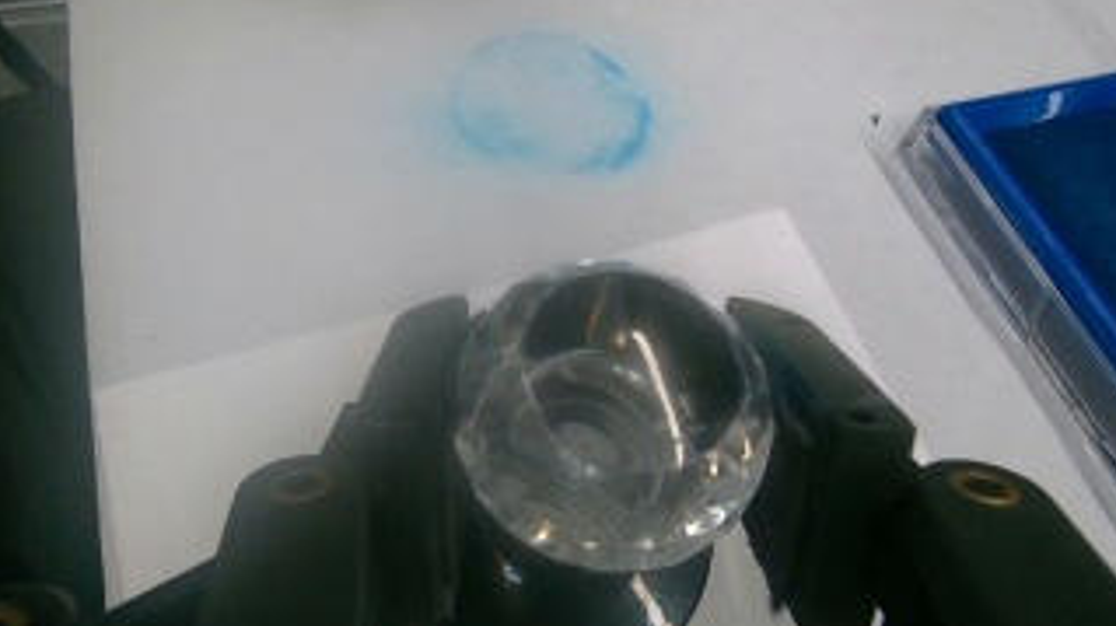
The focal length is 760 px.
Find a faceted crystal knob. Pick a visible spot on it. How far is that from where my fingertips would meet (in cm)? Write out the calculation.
Where the fingertips would meet: pixel (594, 386), depth ≈ 11.2 cm
Faceted crystal knob: pixel (613, 403), depth ≈ 8.7 cm
Forward = object depth − fingertip depth = 8.7 − 11.2 = -2.5 cm
Right of the fingertips ≈ 0.0 cm
Down from the fingertips ≈ 0.1 cm
Distance = √(forward² + right² + down²) = √((-2.5)² + 0.0² + 0.1²) = 2.5 cm
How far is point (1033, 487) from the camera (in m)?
0.071
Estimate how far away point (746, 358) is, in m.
0.088
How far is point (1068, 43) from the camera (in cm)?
21.6
